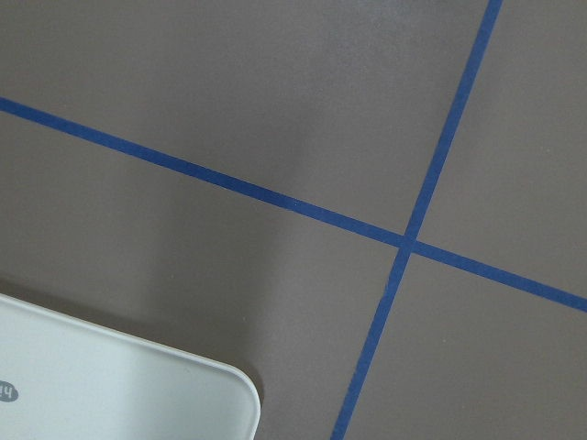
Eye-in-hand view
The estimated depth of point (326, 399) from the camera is 0.339 meters.
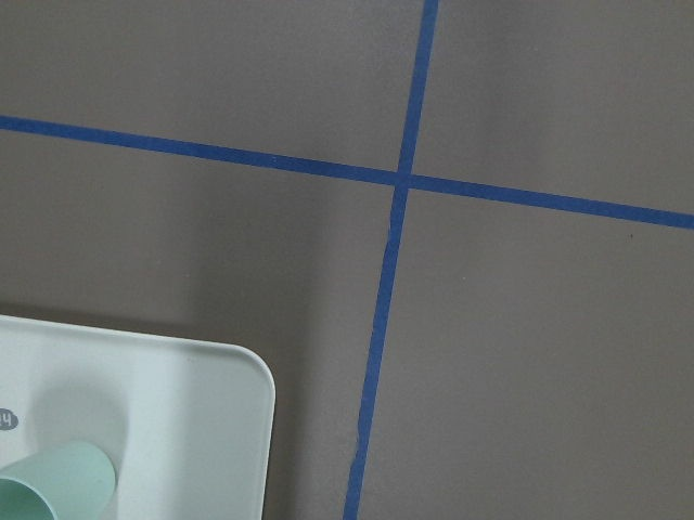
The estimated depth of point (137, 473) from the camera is 0.367 meters.
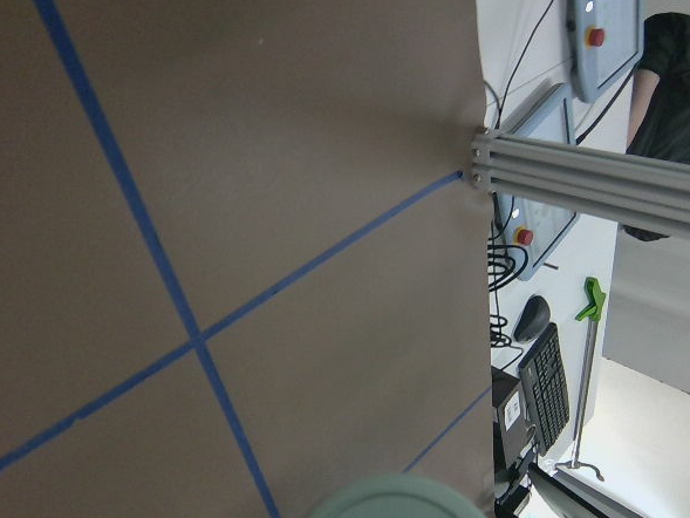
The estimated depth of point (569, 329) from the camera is 1.288 meters.
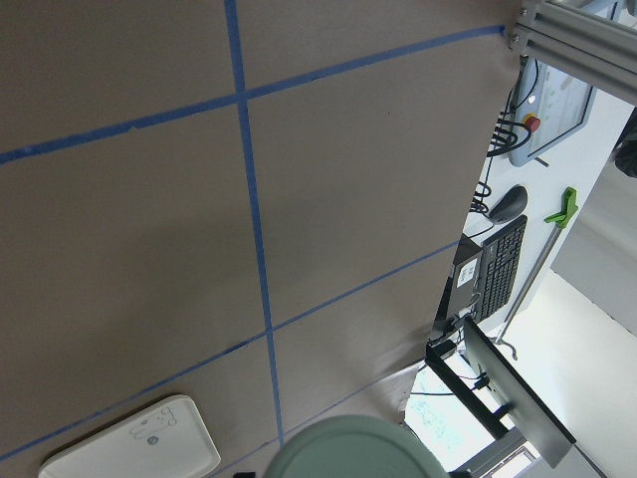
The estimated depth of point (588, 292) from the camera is 2.157 meters.
